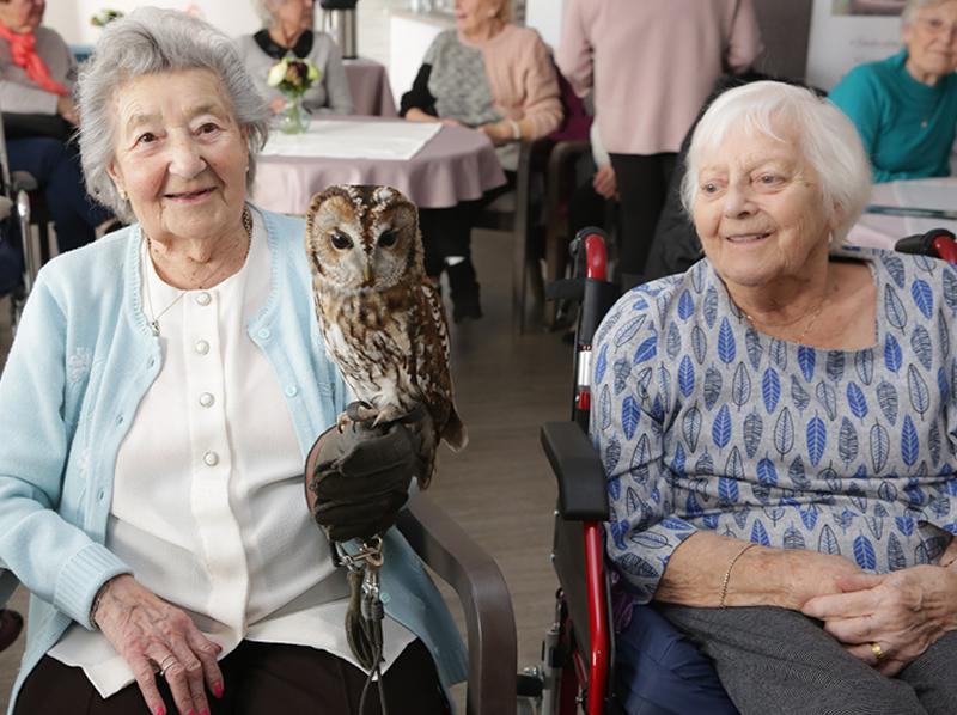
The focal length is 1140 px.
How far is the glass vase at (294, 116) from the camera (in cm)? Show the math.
Edges: (295, 95), (295, 133)
Physical size ≈ 12.9 cm
Size in the image = 133 − 95 = 38 px
Depth = focal length × physical size / size in the image = 1140 × 12.9 / 38 = 387.0 cm
